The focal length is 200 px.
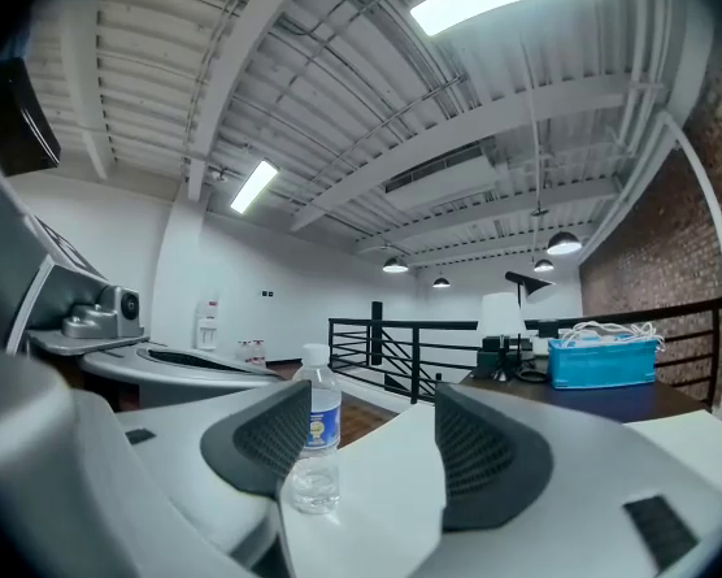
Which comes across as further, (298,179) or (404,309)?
(404,309)

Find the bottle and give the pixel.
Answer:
[313, 447]

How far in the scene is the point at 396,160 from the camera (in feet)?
6.349

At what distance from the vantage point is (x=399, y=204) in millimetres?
2614

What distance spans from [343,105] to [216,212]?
266.9cm

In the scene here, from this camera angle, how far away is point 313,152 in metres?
2.067

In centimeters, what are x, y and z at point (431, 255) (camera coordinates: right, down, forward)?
(193.4, -92.5, 510.4)

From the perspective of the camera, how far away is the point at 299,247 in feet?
12.563

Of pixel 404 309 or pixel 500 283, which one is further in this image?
pixel 404 309

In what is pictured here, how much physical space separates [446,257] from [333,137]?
4042 millimetres

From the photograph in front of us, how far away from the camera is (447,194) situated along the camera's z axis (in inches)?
87.36

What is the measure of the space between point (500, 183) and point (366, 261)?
11.361 ft

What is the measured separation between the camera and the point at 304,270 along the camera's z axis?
152.86 inches

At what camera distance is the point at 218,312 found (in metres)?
2.767

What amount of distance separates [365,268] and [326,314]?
64.12 inches

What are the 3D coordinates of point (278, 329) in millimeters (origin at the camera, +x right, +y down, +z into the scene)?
(-1510, 737, 3427)

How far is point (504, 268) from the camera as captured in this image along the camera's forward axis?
435.0 cm

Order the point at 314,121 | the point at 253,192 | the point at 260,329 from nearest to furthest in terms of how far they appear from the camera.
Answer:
the point at 314,121
the point at 253,192
the point at 260,329
